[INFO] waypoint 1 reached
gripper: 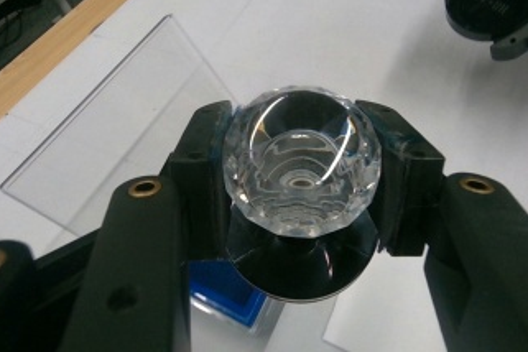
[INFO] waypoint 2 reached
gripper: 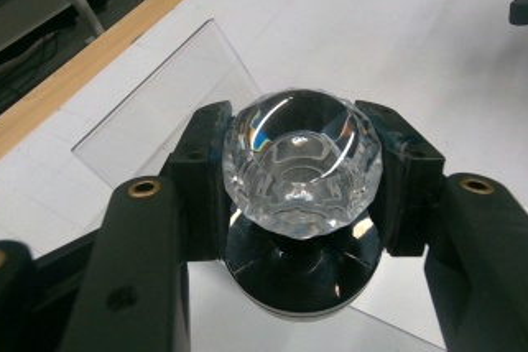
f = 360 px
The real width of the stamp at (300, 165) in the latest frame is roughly 1.3 in.
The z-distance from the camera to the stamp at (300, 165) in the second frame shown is 3.7 in.
